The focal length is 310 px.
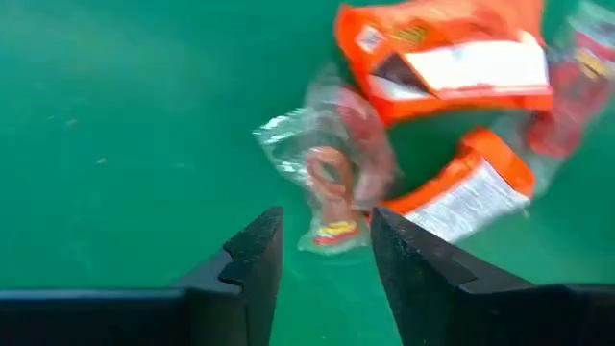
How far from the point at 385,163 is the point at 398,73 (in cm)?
3.9

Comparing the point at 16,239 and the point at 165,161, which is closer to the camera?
the point at 165,161

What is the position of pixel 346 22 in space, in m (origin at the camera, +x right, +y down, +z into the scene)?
(0.017, -0.060, 0.126)

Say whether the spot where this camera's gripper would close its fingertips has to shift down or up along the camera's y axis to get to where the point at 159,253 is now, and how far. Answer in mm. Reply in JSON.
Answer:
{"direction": "down", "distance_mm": 30}

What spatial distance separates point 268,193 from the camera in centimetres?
16.5

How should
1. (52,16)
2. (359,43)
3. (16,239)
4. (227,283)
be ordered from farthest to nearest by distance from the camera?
1. (16,239)
2. (52,16)
3. (359,43)
4. (227,283)

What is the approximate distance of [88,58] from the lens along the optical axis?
15.2 cm

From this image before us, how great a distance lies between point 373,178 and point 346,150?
18 mm

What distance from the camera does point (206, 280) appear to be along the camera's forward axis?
0.060 metres

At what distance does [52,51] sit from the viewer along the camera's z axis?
0.153 meters

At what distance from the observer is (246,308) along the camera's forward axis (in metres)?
0.059

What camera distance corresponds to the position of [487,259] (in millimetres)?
167

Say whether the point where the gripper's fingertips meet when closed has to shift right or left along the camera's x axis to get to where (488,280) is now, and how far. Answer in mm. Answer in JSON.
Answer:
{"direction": "right", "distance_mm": 25}

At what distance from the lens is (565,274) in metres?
0.166

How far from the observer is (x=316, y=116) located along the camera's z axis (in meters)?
0.146

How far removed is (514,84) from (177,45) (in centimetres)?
14.8

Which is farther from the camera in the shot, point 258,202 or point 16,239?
point 16,239

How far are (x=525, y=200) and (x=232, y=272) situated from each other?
14.1cm

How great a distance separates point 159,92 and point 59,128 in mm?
62

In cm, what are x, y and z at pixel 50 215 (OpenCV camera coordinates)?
(-14.9, 2.7, 18.2)

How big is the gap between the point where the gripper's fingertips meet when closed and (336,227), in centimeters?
4.9

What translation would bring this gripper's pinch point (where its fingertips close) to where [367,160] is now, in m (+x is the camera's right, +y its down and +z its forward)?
(0.018, -0.023, 0.034)

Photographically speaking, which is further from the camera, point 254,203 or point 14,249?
point 14,249

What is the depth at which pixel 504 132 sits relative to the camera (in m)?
0.143

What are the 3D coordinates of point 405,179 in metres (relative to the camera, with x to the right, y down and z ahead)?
(0.051, 0.004, 0.157)

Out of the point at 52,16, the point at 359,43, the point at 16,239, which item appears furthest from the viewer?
the point at 16,239

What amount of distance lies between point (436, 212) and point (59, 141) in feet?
0.648
